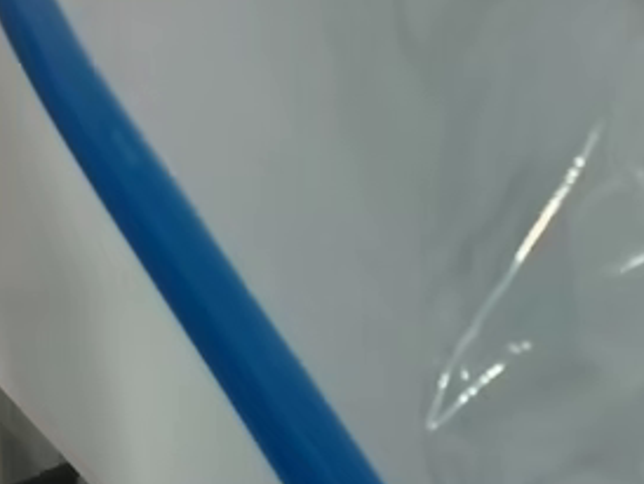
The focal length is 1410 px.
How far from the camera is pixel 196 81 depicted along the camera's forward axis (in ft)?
1.335

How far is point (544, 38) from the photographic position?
0.972 ft

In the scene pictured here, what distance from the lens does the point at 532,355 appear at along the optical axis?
32.1cm

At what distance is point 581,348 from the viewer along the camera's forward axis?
0.308m

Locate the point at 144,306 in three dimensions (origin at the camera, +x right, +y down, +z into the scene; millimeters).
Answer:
(-57, 21, 463)

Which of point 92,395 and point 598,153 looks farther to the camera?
point 92,395

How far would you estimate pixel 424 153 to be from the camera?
13.34 inches

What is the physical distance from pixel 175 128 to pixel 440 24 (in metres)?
0.121

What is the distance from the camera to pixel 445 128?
0.331 metres

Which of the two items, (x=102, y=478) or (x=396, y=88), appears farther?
(x=102, y=478)

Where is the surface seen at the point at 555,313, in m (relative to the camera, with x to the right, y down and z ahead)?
(0.052, 0.016, 0.314)

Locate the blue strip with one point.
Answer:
(146, 212)

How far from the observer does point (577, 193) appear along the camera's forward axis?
11.87 inches

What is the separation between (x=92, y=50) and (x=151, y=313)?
0.273 feet

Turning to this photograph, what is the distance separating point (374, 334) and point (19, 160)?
195 millimetres

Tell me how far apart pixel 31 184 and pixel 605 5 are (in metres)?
0.281

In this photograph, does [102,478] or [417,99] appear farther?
[102,478]

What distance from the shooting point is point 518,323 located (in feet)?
1.063
